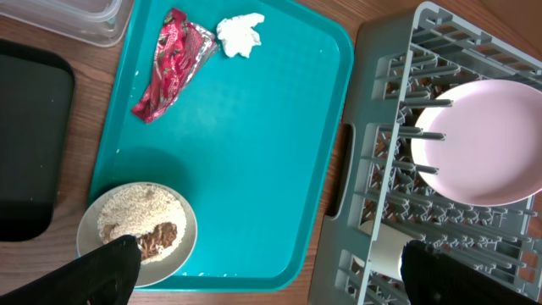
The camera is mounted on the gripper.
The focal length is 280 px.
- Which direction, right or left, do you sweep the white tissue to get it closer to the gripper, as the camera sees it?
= right
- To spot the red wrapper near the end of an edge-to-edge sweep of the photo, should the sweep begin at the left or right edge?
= right
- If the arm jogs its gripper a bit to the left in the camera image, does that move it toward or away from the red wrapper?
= toward
